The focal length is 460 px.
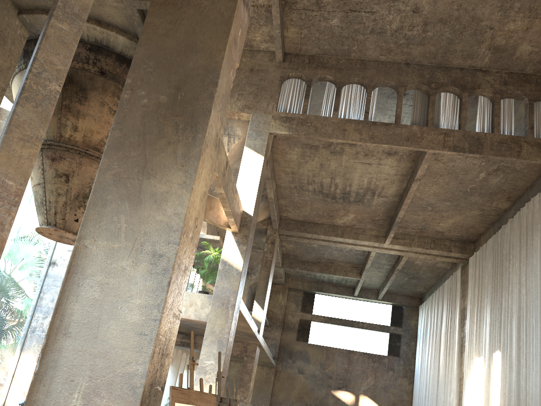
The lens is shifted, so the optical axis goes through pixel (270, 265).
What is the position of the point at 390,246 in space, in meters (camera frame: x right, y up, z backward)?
(5.04, 0.83, -19.55)

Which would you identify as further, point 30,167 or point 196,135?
point 196,135

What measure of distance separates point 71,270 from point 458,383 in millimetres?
17415

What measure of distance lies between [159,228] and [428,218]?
14.8 meters

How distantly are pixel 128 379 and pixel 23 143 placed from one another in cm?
246

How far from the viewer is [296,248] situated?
2345 centimetres

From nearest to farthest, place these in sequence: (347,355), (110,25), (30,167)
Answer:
1. (30,167)
2. (110,25)
3. (347,355)

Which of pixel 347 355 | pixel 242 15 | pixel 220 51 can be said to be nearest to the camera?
pixel 220 51

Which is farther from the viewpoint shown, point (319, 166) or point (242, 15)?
point (319, 166)

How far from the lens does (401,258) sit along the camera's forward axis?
21.0 metres

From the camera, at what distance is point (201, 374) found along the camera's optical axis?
11.1m

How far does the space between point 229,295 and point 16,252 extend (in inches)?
1648

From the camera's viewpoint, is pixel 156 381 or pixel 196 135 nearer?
pixel 156 381

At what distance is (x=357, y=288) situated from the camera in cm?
2640

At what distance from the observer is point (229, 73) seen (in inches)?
223

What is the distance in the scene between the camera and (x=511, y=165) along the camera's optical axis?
13.5 m

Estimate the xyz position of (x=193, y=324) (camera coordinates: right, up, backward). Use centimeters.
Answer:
(-274, -209, -1642)

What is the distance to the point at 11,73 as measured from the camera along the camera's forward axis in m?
6.93

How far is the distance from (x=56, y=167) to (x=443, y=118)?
34.2 ft

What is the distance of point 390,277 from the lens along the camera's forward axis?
78.4ft

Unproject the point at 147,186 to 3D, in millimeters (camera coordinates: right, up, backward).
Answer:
(-1306, 839, -4938)

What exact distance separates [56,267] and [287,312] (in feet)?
58.4

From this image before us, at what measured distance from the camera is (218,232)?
16542mm
